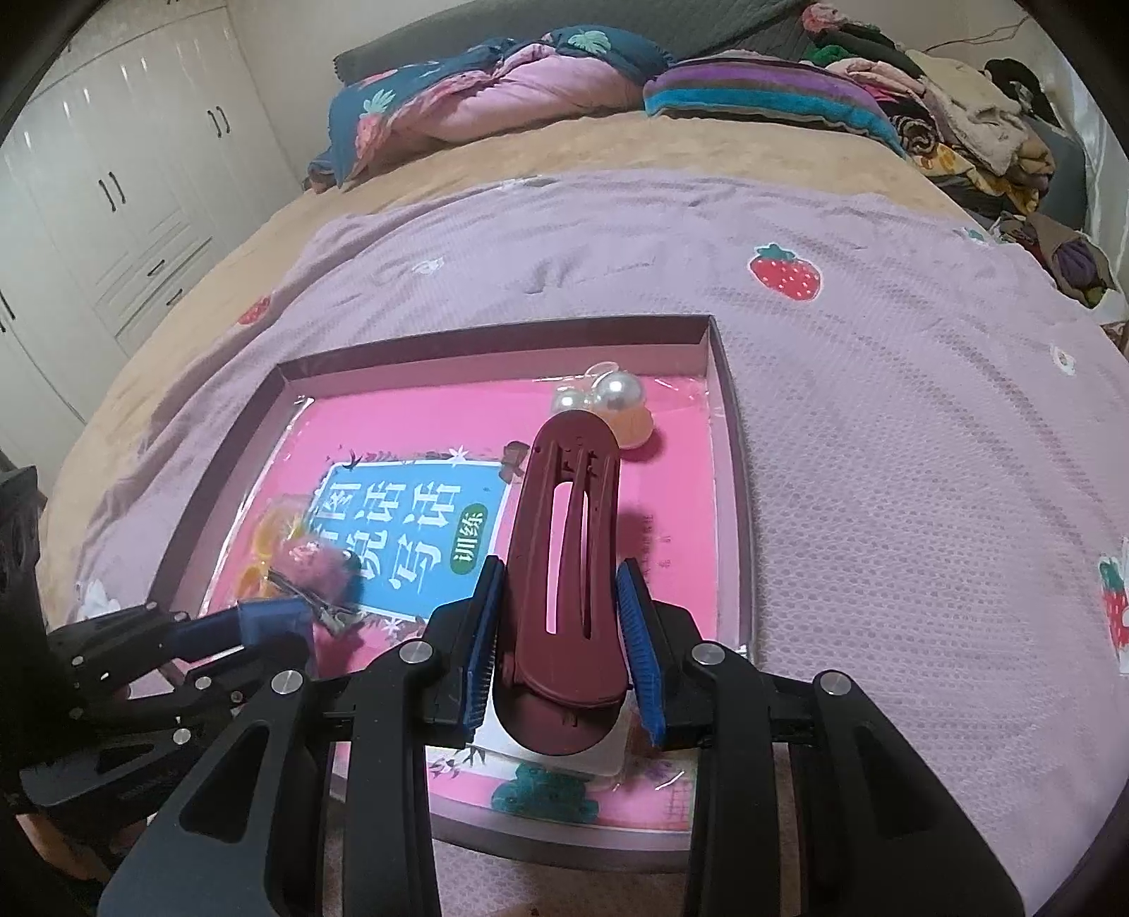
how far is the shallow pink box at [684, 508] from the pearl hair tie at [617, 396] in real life 5.6cm
